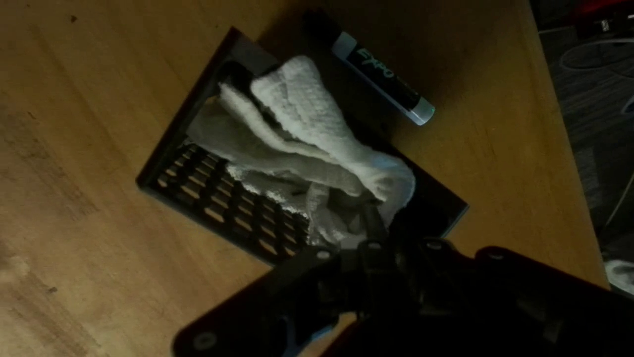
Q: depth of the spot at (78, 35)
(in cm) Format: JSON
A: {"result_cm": 25.2}
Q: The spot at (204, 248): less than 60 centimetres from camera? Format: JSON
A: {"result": true}
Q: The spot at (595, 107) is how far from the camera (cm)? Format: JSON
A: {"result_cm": 129.0}
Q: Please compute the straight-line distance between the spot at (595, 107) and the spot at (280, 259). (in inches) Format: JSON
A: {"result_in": 60.1}
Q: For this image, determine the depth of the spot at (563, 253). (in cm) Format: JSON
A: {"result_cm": 35.4}
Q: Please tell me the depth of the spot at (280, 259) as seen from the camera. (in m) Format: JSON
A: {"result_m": 0.176}
